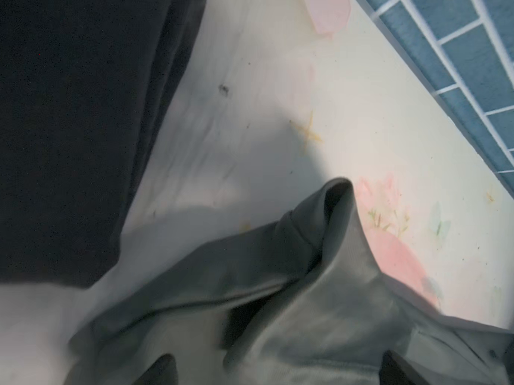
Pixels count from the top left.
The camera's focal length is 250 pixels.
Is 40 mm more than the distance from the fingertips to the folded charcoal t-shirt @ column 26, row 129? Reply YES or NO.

NO

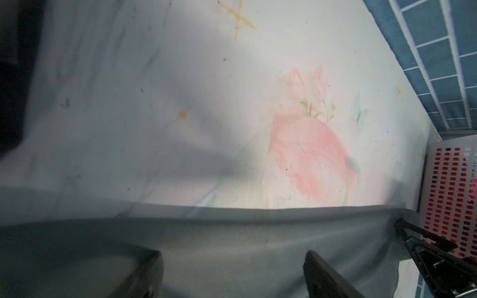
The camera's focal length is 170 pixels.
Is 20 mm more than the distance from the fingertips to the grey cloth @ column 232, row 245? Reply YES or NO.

NO

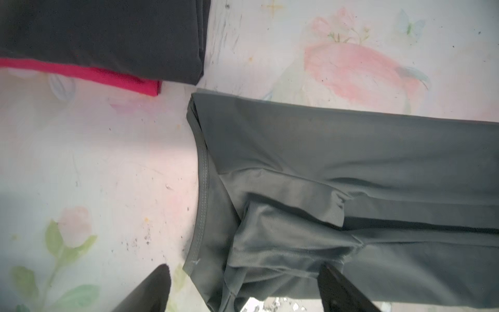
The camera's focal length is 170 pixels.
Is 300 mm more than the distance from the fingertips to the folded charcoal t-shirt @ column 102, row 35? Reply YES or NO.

YES

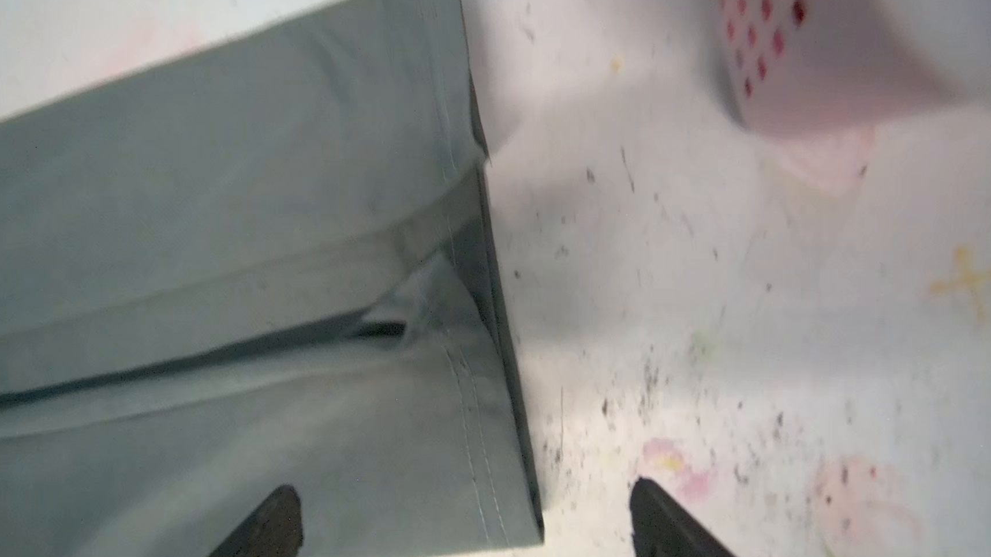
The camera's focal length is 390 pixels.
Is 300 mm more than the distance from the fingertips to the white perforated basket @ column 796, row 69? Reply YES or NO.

YES

